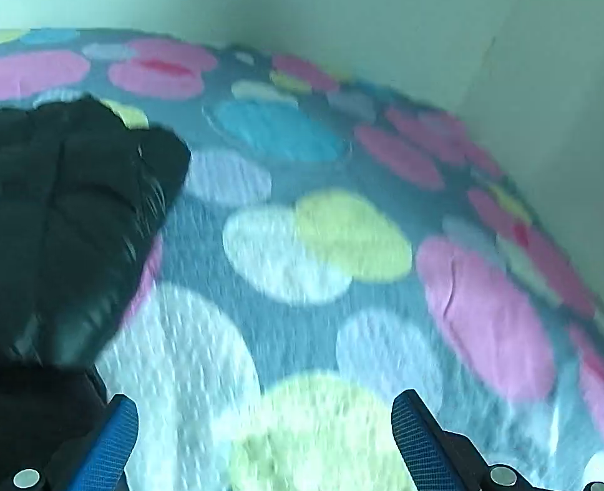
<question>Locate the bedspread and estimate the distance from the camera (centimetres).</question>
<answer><324, 268>, 25.0 centimeters</answer>
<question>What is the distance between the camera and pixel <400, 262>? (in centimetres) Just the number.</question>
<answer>28.8</answer>
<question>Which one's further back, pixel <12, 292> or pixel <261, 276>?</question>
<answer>pixel <261, 276></answer>
